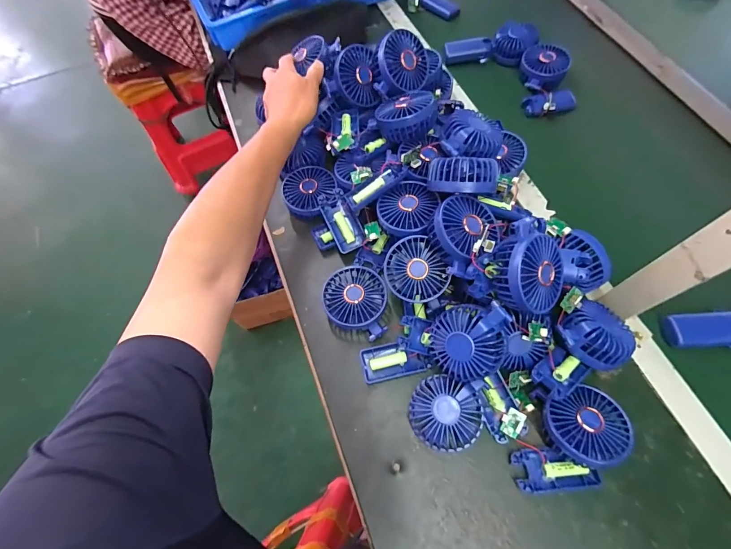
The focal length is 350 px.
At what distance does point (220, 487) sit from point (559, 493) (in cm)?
94.5

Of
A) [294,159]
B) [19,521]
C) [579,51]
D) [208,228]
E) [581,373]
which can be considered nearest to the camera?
[19,521]

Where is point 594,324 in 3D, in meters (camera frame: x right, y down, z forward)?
(0.277, 0.060, 0.428)

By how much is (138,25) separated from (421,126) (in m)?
0.988

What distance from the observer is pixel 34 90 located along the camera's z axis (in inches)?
73.04

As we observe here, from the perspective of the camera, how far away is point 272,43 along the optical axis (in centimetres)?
74.3

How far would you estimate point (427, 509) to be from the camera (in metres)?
0.403

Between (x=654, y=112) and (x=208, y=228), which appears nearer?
(x=208, y=228)

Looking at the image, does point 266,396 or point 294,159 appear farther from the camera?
point 266,396

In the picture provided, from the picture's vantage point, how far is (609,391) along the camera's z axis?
452 mm

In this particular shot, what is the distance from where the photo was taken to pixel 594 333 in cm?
42.0

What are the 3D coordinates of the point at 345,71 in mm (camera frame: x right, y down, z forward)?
(-31, -307, 535)

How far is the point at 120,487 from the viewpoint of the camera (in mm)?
194

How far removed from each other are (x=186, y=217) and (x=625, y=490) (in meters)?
0.568

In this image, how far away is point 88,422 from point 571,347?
463 millimetres

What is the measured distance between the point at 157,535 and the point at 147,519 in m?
0.011

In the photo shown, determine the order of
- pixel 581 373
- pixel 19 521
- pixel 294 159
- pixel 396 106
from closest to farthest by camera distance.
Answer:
1. pixel 19 521
2. pixel 581 373
3. pixel 396 106
4. pixel 294 159

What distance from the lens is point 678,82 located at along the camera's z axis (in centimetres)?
66.8

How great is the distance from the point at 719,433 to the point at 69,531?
62.8 centimetres

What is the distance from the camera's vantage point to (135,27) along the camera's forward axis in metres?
0.991

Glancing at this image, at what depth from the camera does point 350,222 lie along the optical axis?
53.4 centimetres

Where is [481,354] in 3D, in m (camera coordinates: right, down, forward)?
(0.129, 0.088, 0.393)

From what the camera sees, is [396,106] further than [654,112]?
No
